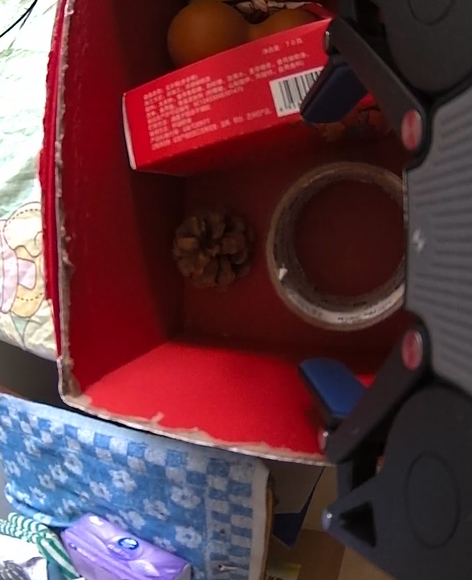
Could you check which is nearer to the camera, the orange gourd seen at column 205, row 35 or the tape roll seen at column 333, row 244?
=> the orange gourd
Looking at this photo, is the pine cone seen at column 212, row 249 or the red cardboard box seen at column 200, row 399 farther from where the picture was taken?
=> the pine cone
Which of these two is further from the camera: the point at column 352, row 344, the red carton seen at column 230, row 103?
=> the point at column 352, row 344
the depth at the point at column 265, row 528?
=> approx. 34.7 cm
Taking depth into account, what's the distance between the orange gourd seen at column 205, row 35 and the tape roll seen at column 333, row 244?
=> approx. 15.5 cm
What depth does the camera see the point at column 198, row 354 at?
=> approx. 23.8 cm
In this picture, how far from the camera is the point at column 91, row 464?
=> approx. 40.9 cm
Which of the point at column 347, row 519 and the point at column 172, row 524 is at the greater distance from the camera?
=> the point at column 172, row 524
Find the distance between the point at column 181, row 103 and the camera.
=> approx. 16.8 cm
